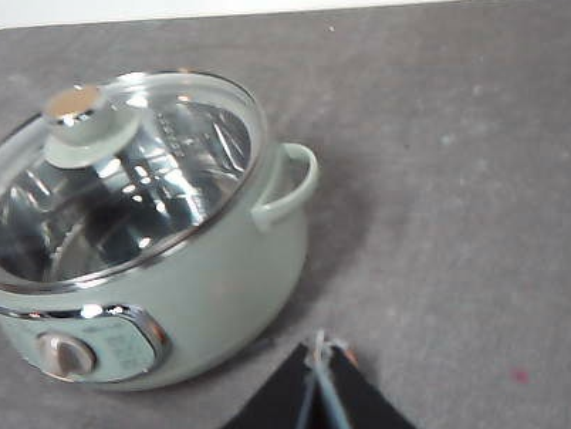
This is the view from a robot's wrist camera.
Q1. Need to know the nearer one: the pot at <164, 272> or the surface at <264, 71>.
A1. the pot at <164, 272>

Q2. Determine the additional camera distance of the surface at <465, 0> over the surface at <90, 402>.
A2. approx. 29.3 cm

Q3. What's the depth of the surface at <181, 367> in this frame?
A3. approx. 43.9 cm

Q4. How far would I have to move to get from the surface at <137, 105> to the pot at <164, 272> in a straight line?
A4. approx. 19.3 cm

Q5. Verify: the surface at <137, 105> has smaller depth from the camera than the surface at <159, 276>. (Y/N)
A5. N

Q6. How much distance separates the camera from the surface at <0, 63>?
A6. approx. 99.9 cm

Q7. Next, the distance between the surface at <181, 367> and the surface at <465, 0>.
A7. approx. 59.1 cm

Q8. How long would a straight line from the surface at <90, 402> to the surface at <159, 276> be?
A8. approx. 16.7 cm

